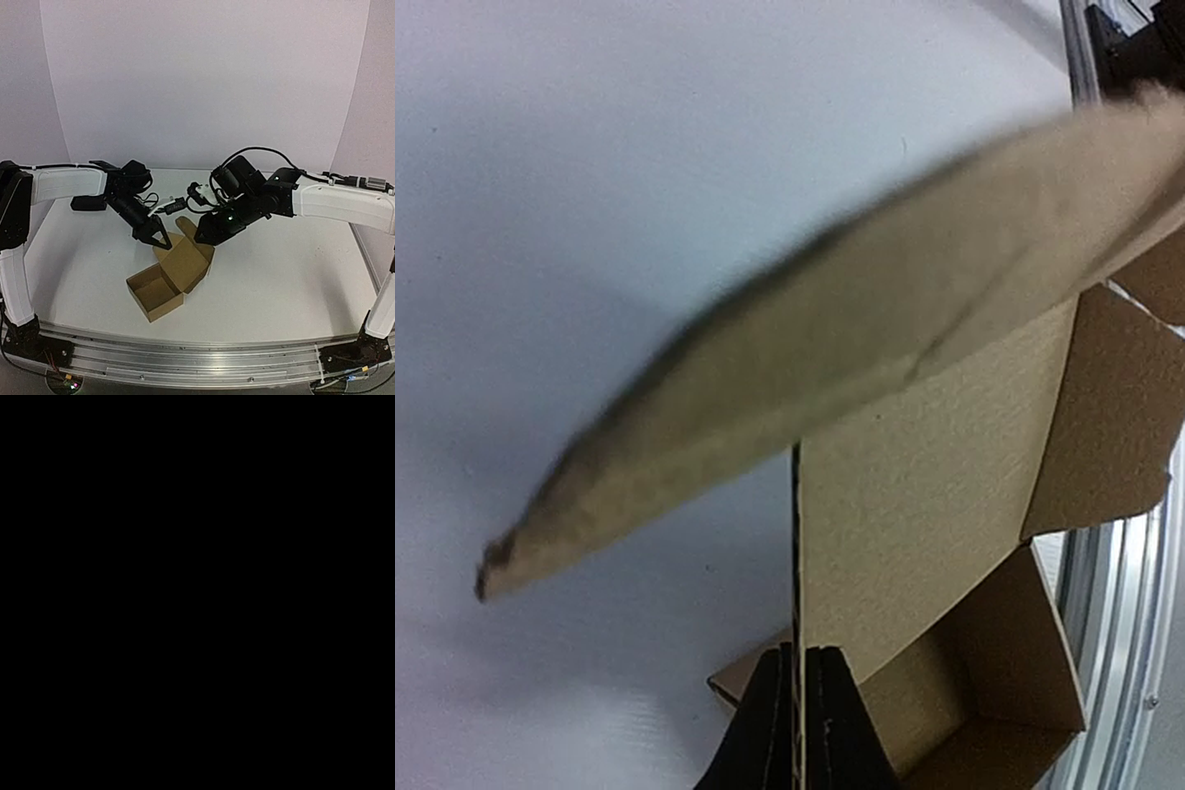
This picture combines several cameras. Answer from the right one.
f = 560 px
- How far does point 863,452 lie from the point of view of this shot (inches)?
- 4.1 in
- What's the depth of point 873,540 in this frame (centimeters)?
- 11.5 cm
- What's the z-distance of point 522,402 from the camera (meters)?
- 0.175 m
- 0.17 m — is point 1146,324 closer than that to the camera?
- yes
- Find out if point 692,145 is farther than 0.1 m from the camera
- yes
